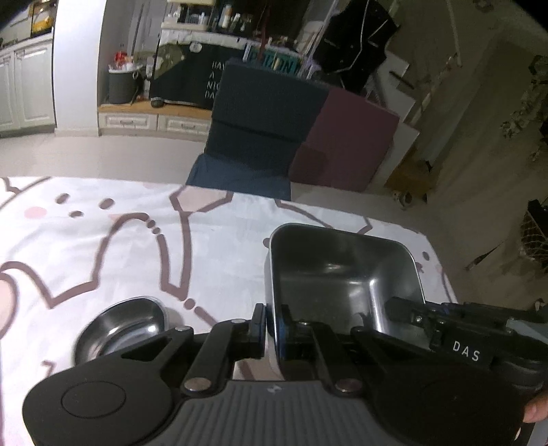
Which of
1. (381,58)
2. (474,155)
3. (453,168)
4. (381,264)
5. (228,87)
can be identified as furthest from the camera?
(453,168)

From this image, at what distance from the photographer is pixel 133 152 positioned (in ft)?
5.02

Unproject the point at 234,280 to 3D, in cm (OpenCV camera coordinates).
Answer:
(-5.0, 3.9, 32.4)

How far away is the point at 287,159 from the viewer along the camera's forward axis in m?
1.05

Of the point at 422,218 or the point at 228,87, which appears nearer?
the point at 228,87

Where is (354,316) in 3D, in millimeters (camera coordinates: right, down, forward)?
(74, 60, 220)

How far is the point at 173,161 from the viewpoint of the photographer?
1591mm

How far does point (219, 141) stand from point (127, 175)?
0.83 m

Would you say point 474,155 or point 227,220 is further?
point 474,155

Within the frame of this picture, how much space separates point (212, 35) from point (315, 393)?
1.90 m

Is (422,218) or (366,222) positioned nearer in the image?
(366,222)

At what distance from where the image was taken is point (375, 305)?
0.747 feet

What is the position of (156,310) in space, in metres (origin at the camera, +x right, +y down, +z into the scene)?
(-0.115, 0.059, 0.228)

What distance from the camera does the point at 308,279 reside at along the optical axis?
21.2 cm

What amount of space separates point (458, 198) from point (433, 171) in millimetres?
526

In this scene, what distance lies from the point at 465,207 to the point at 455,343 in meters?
2.70

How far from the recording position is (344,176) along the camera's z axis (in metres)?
1.98

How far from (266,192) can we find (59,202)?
0.79 metres

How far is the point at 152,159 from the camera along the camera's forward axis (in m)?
1.54

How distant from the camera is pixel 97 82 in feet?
3.97

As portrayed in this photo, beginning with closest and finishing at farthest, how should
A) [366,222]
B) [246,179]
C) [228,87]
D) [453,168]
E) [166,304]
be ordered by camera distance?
[166,304]
[366,222]
[228,87]
[246,179]
[453,168]

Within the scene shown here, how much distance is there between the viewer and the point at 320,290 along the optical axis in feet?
0.71

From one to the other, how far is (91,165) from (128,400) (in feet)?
6.12
